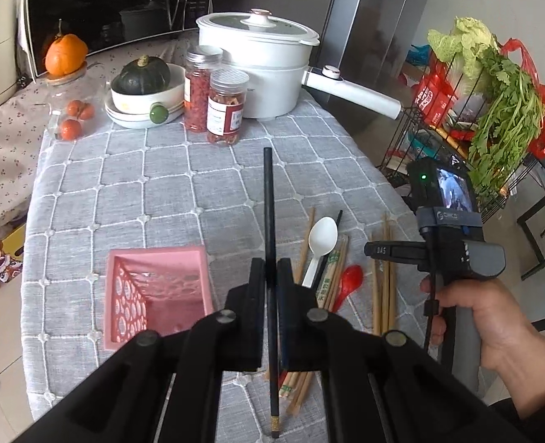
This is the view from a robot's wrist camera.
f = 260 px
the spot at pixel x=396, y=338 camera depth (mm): 64
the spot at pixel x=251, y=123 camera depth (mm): 447
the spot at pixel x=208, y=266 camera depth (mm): 275
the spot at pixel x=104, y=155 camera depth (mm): 335
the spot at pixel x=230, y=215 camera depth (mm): 322
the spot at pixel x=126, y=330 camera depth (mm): 154
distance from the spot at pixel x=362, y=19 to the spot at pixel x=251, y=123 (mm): 409
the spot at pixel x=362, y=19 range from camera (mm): 453
